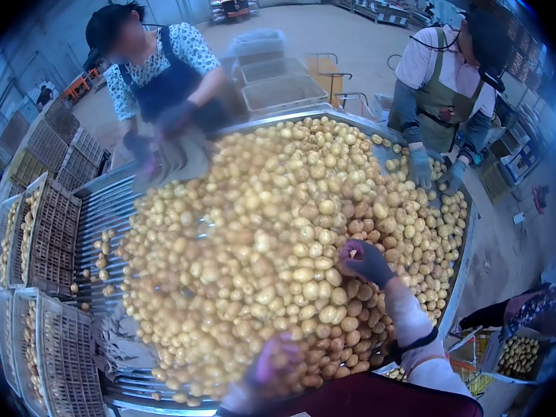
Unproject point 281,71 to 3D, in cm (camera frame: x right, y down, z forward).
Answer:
(3.2, -106.7, 141.8)

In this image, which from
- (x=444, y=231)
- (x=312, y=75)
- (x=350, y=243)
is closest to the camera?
(x=350, y=243)

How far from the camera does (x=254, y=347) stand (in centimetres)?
41.3

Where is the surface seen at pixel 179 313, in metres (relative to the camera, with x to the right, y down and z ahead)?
(-0.280, 0.298, 0.506)

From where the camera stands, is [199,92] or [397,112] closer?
[199,92]

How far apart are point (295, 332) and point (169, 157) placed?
0.65m

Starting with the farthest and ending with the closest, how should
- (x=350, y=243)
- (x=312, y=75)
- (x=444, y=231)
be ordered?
(x=312, y=75) → (x=444, y=231) → (x=350, y=243)

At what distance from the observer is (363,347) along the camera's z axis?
0.45 m

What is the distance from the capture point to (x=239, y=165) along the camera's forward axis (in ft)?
2.36

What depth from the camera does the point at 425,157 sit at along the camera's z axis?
2.061ft

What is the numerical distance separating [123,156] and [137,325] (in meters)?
1.71

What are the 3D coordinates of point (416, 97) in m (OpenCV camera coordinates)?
(0.515, -0.414, 0.587)

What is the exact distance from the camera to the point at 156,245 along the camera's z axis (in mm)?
637

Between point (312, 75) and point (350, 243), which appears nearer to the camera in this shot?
point (350, 243)

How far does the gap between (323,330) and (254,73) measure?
1.72 metres

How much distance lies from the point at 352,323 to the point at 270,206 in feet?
1.32

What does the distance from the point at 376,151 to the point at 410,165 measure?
156mm

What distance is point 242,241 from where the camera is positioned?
23.00 inches

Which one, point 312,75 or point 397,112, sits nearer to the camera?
point 397,112

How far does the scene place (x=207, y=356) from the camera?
44.1 cm

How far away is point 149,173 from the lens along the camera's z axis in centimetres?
66.4

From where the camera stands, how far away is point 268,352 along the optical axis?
39.1cm

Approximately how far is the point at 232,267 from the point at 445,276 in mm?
660
